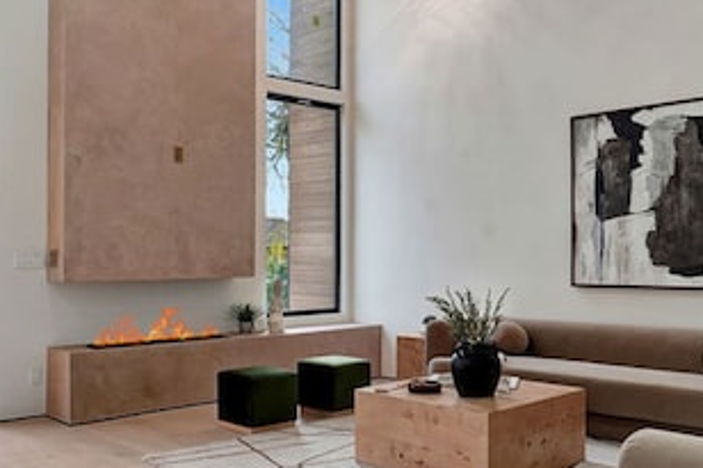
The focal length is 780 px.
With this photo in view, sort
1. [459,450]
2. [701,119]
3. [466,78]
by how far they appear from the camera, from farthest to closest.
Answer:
[466,78] > [701,119] > [459,450]

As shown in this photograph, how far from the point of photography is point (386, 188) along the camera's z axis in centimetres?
801

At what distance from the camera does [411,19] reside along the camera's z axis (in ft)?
25.6

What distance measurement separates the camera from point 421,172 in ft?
25.2

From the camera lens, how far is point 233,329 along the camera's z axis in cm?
730

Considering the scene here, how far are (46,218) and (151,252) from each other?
2.81 ft

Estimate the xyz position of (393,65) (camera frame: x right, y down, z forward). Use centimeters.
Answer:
(43, -170, 796)

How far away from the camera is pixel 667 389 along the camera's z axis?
4951mm

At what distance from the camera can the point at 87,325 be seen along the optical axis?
6390mm

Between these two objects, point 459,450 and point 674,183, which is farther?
point 674,183

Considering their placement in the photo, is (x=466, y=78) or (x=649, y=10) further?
(x=466, y=78)

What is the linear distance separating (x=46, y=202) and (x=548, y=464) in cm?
426

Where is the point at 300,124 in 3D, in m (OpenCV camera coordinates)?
(-0.54, -1.15, 8.23)

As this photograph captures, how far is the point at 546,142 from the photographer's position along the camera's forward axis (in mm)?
6668

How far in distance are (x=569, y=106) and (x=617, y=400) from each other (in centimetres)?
254

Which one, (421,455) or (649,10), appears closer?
(421,455)

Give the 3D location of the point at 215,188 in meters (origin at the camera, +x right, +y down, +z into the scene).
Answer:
(-1.19, -0.40, 6.81)

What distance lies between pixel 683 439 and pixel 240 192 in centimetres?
522

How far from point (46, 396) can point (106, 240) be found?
4.38 ft

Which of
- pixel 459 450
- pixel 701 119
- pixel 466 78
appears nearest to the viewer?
pixel 459 450

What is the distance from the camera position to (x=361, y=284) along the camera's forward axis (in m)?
8.27

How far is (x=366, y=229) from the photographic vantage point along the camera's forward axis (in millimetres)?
8204

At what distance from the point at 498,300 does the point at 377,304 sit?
61.7 inches
